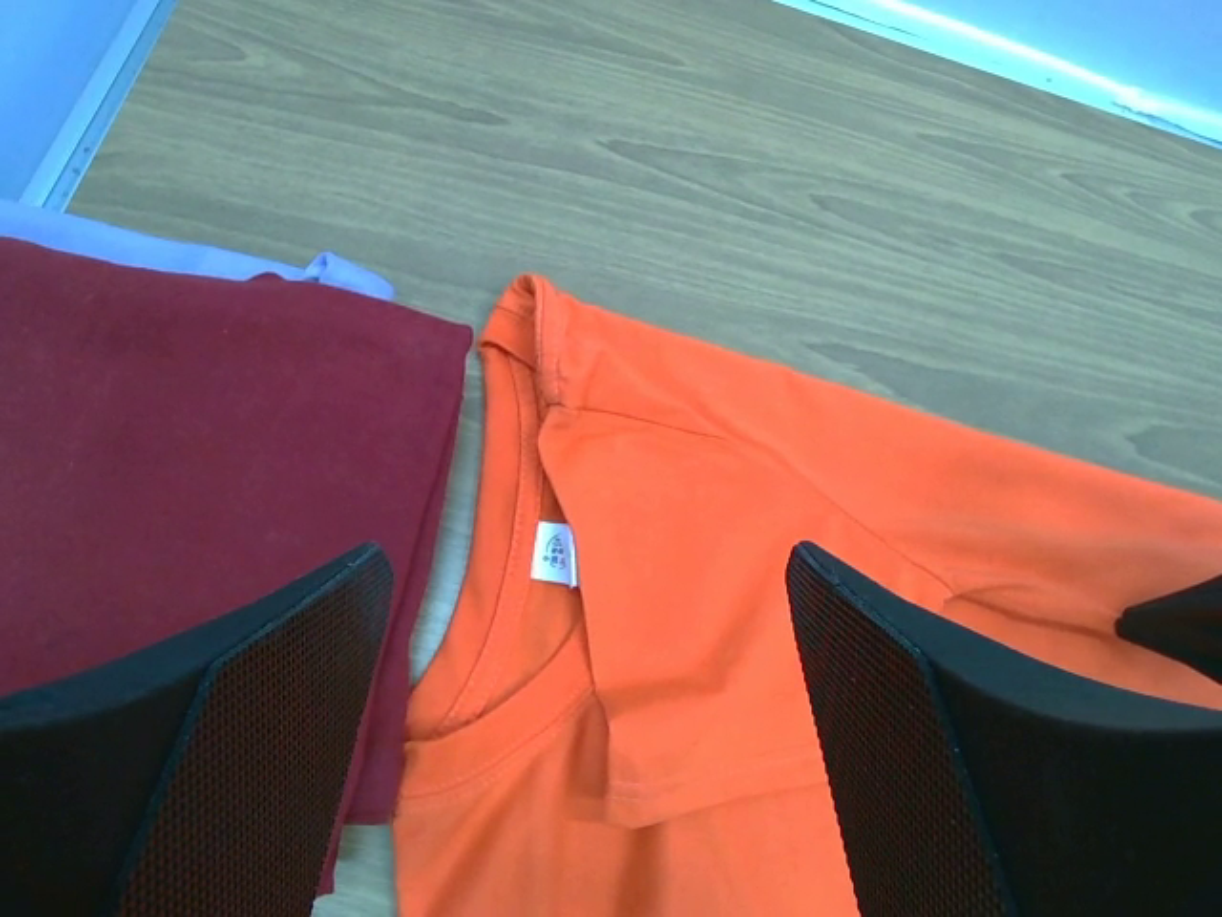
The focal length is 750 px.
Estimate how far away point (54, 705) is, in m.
0.071
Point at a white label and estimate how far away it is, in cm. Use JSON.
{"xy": [554, 564], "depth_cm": 32.0}
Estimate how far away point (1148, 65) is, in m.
0.496
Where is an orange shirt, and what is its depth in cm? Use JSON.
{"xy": [613, 749], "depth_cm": 28.7}
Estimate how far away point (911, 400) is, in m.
0.389
